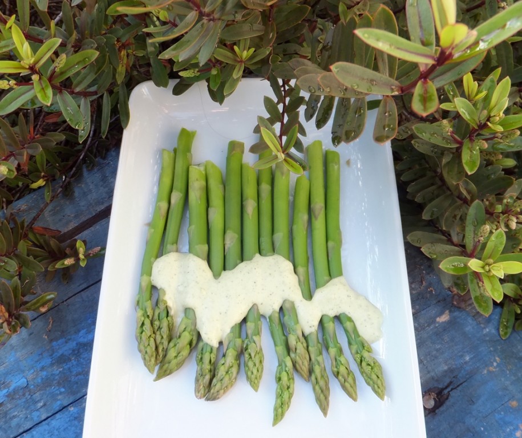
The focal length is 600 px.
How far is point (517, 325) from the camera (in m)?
0.42
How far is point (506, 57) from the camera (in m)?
0.34
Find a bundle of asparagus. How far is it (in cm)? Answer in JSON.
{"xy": [243, 238], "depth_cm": 41.0}
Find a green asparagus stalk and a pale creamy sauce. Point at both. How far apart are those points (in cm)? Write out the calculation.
Green asparagus stalk: at (230, 262), depth: about 40.2 cm
Pale creamy sauce: at (256, 290), depth: about 39.7 cm
Gap across the image: about 2.5 cm
Depth gap = 40.2 - 39.7 = 0.5 cm
Straight-line distance = sqrt(gap across the image^2 + depth gap^2) = sqrt(2.5^2 + 0.5^2) = 2.5 cm
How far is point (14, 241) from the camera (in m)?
0.37
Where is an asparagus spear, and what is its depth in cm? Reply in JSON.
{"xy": [274, 317], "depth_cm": 39.3}
